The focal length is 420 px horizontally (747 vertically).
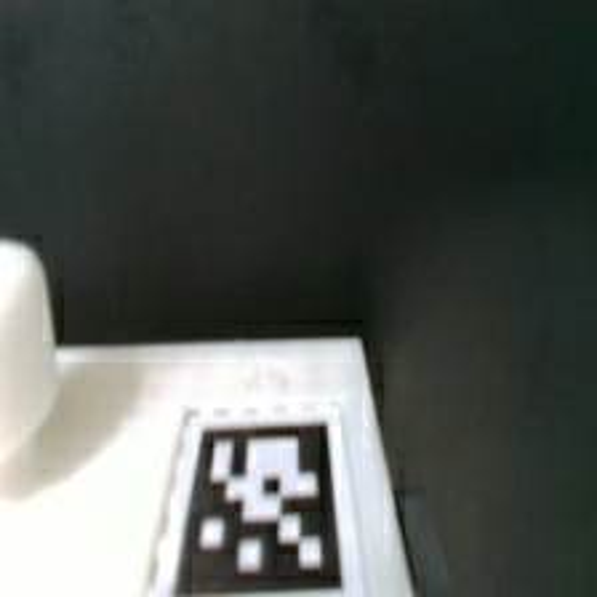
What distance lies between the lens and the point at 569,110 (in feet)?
0.280

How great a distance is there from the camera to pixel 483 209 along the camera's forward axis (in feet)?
0.292

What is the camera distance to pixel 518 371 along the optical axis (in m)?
0.096

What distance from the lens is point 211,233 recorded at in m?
0.089

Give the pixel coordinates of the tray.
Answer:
[134,401]

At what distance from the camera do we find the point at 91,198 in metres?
0.087

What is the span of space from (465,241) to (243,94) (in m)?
0.050

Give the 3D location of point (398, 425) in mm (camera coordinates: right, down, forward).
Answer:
(22, 17, 98)

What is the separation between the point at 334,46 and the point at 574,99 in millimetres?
49

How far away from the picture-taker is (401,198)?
0.088 metres

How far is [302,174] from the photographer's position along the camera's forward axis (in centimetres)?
8.7

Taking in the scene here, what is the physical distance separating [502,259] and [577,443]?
34 millimetres

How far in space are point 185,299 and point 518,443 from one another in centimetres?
7.9

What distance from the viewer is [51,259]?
89mm

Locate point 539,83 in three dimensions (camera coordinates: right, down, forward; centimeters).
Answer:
(4.7, -2.4, 8.4)
